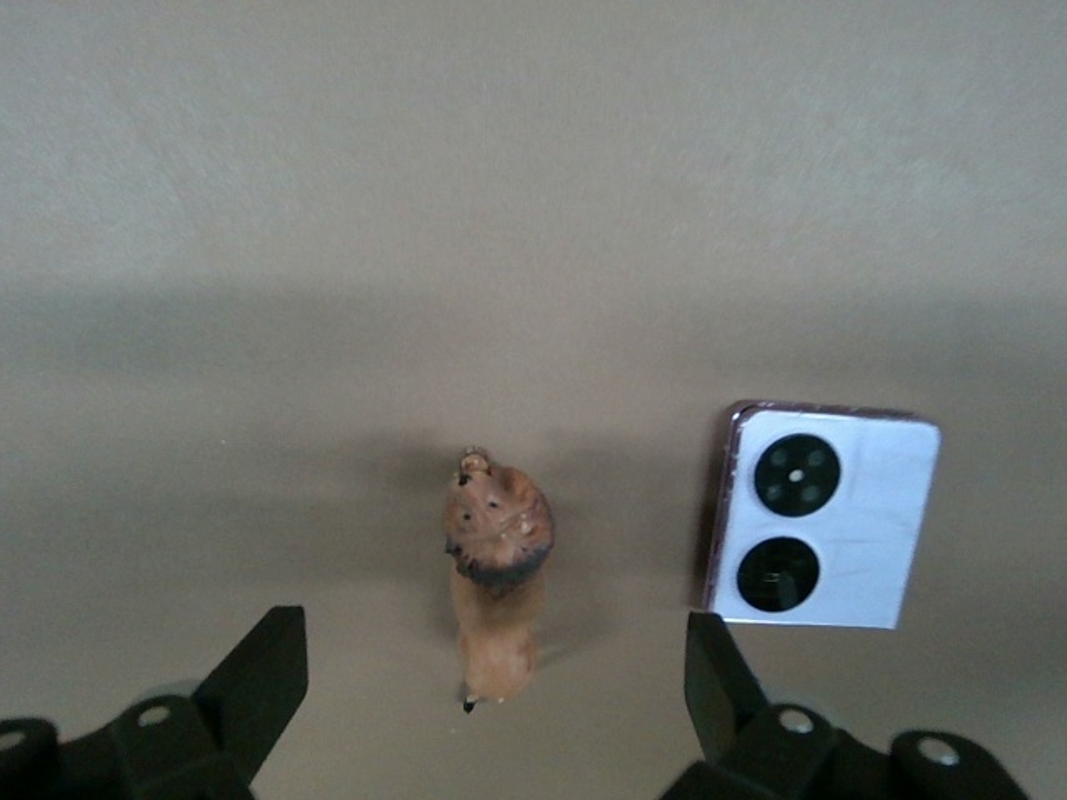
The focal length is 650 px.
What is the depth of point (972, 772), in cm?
9.1
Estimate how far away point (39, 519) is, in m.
0.248
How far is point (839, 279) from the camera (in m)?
0.232
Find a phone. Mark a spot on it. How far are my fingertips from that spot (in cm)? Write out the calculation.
Where the fingertips would meet: at (498, 651), depth ≈ 16.4 cm
Phone: at (824, 490), depth ≈ 23.6 cm
Ahead = object depth − fingertip depth = 23.6 − 16.4 = 7.2 cm
Right of the fingertips ≈ 11.5 cm
Down from the fingertips ≈ -3.2 cm
Distance = √(ahead² + right² + down²) = √(7.2² + 11.5² + (-3.2)²) = 13.9 cm
